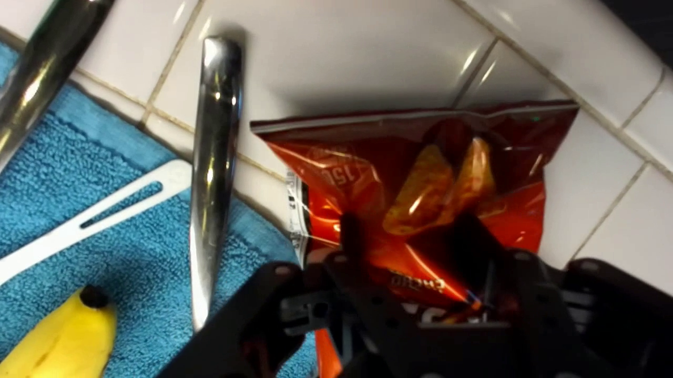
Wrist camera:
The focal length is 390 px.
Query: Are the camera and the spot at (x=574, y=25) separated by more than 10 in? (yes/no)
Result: No.
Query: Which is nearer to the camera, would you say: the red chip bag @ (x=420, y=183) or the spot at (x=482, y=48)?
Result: The red chip bag @ (x=420, y=183).
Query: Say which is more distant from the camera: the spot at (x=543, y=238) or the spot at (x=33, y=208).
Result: The spot at (x=543, y=238).
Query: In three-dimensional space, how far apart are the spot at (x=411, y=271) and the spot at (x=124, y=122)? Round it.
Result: 5 in.
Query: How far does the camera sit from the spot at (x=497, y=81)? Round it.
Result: 7 in.
